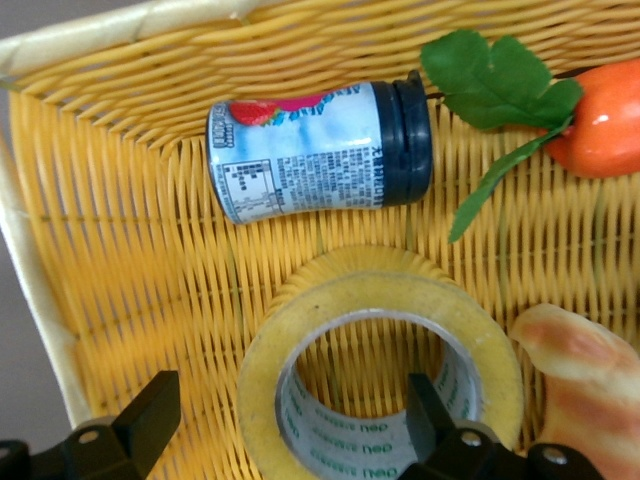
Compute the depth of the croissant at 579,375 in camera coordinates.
The depth is 16.4 cm.
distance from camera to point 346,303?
Close to 14.3 cm.
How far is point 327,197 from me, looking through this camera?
Point 327,197 sits about 14.3 cm away.
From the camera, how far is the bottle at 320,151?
It's 13.3 cm away.
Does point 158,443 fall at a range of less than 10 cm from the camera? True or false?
False
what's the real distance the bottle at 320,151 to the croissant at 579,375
Estimated: 14.5 cm.
